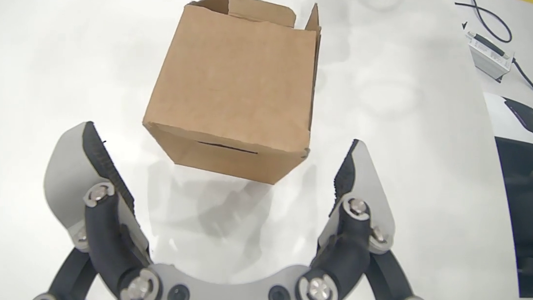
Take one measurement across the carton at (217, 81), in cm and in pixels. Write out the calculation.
True size ≈ 8.1 cm
Endpoints: (159, 72), (313, 98)
Size in pixels = √((313 − 159)² + (98 − 72)²) = 156 px
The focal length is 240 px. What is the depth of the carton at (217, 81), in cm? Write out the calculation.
Distance from the camera = focal length × true size / size in pixels = 240 × 8.1 / 156 = 12.5 cm
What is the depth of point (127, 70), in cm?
21.3
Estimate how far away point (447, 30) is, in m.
0.256
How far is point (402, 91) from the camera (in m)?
0.221
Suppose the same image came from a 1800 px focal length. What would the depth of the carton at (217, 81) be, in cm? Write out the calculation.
Distance from the camera = focal length × true size / size in pixels = 1800 × 8.1 / 156 = 93.5 cm
